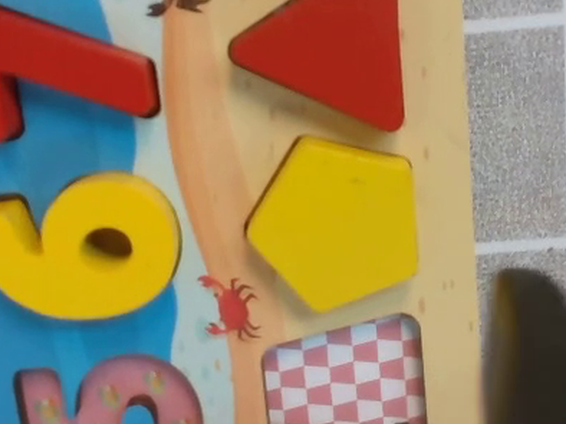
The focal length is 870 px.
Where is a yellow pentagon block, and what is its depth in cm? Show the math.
Pixel: (333, 220)
Opposite edges: (317, 311), (354, 148)
Size in the image = sqrt((354 - 317)**2 + (311 - 148)**2) = 167 px
Actual size ~ 3.6 cm
Depth = focal length * actual size / size in the image = 870 * 3.6 / 167 = 18.8 cm
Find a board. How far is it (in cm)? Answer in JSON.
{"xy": [170, 140], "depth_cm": 17.8}
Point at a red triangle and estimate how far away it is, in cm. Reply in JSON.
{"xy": [329, 46], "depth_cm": 16.8}
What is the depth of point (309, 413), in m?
0.20
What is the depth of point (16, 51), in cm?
16.8
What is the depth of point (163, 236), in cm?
17.7
